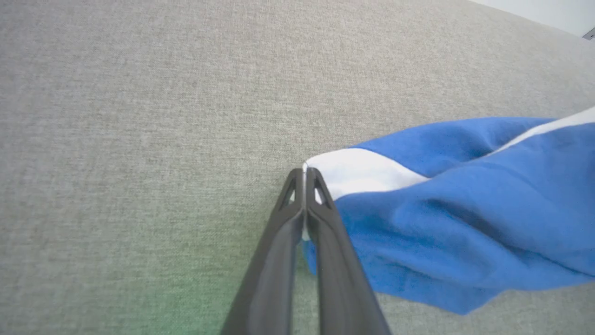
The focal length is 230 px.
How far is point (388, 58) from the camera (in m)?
0.171
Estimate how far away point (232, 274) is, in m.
0.096
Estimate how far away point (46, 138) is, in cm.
10.3
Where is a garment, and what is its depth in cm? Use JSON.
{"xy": [470, 176], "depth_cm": 10.6}
